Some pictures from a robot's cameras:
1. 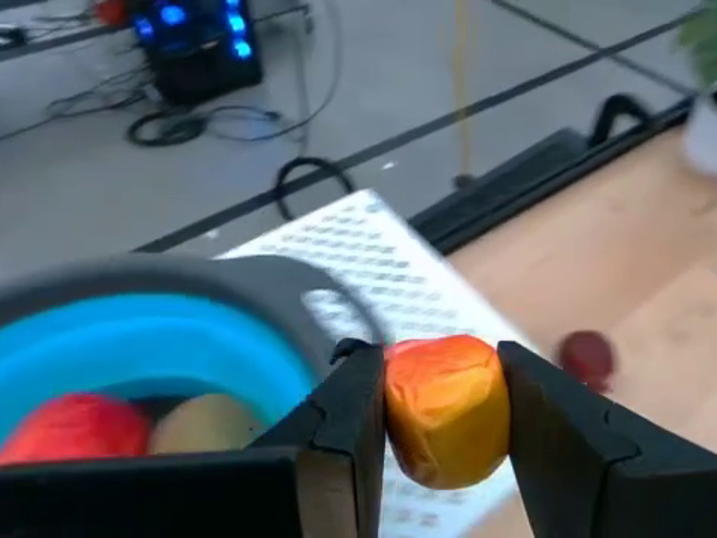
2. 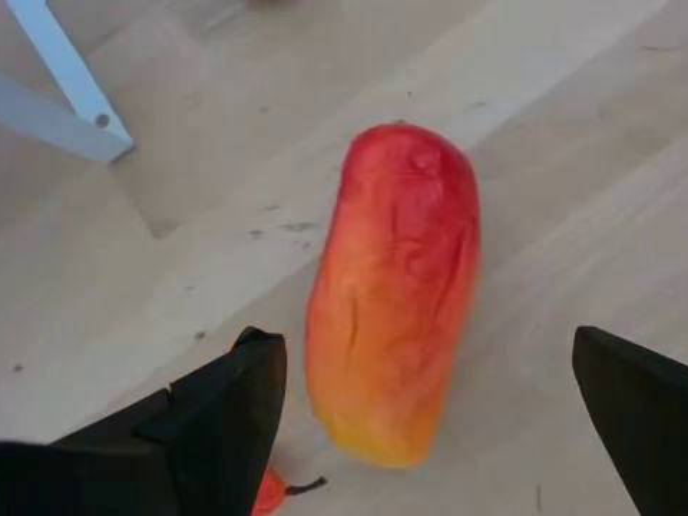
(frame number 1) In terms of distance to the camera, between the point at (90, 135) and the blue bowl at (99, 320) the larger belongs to the point at (90, 135).
